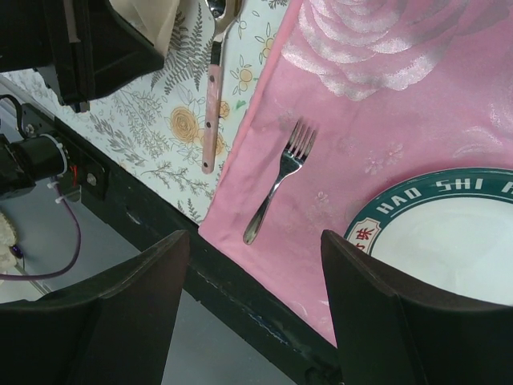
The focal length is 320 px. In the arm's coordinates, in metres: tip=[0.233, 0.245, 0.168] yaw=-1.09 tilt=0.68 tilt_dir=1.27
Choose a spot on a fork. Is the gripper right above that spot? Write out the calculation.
Fork: at (296, 151)
Spot straight below the gripper: (343, 158)
Error right in the image: about -0.045 m
Error up in the image: about -0.001 m
Image right, in the arm's axes = (cos(yaw), sin(yaw)) = (cos(-1.09), sin(-1.09)) = (0.462, -0.887)
Image up, in the arm's axes = (-sin(yaw), cos(yaw)) = (0.887, 0.462)
Move = error right * image right + error up * image up = -0.045 * (0.462, -0.887) + (-0.001) * (0.887, 0.462) = (-0.022, 0.039) m
New position = tip + move = (0.233, 0.245) + (-0.022, 0.039) = (0.211, 0.284) m
Distance to move = sqrt((-0.022)^2 + 0.039^2) = 0.045 m
Lined up (within 0.02 m)? 0.045 >= 0.02, so no
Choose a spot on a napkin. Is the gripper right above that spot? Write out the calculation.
Napkin: at (401, 83)
Spot straight below the gripper: (343, 158)
Error right in the image: about 0.035 m
Error up in the image: about 0.061 m
Image right, in the arm's axes = (cos(yaw), sin(yaw)) = (cos(-1.09), sin(-1.09)) = (0.462, -0.887)
Image up, in the arm's axes = (-sin(yaw), cos(yaw)) = (0.887, 0.462)
Move = error right * image right + error up * image up = 0.035 * (0.462, -0.887) + 0.061 * (0.887, 0.462) = (0.070, -0.003) m
New position = tip + move = (0.233, 0.245) + (0.070, -0.003) = (0.303, 0.242) m
Distance to move = sqrt(0.070^2 + (-0.003)^2) = 0.070 m
Lined up (within 0.02 m)? 0.070 >= 0.02, so no
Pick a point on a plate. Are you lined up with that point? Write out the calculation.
Plate: at (441, 226)
Spot straight below the gripper: (343, 158)
Error right in the image: about 0.082 m
Error up in the image: about -0.043 m
Image right, in the arm's axes = (cos(yaw), sin(yaw)) = (cos(-1.09), sin(-1.09)) = (0.462, -0.887)
Image up, in the arm's axes = (-sin(yaw), cos(yaw)) = (0.887, 0.462)
Move = error right * image right + error up * image up = 0.082 * (0.462, -0.887) + (-0.043) * (0.887, 0.462) = (0.000, -0.093) m
New position = tip + move = (0.233, 0.245) + (0.000, -0.093) = (0.233, 0.152) m
Distance to move = sqrt(0.000^2 + (-0.093)^2) = 0.093 m
Lined up (within 0.02 m)? 0.093 >= 0.02, so no
